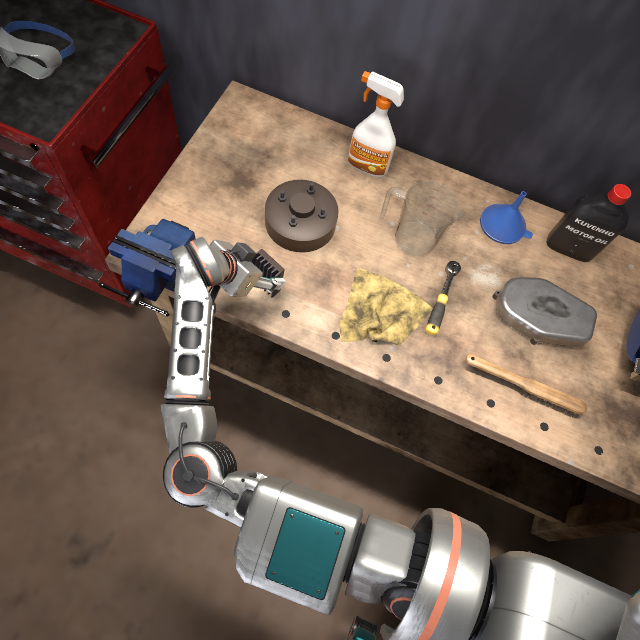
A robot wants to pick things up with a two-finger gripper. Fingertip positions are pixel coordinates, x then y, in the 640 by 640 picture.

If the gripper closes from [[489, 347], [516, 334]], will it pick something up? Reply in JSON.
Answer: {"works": false, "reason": "misses"}

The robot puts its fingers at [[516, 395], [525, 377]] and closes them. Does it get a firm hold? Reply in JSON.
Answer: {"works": true}

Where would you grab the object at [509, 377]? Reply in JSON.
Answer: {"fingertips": [[521, 373], [523, 404]]}

